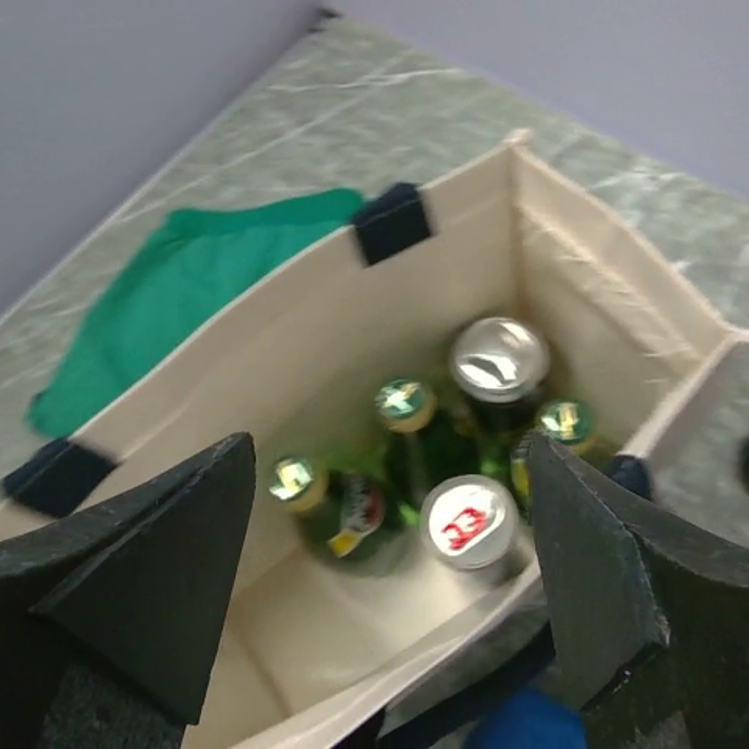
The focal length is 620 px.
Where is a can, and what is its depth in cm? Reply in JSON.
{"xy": [472, 529], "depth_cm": 33.8}
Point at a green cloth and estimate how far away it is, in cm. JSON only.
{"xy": [205, 256], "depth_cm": 55.9}
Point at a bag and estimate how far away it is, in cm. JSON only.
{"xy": [289, 365], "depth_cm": 32.7}
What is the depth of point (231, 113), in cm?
70.0
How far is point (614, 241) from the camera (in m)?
0.261
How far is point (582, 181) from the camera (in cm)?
58.1
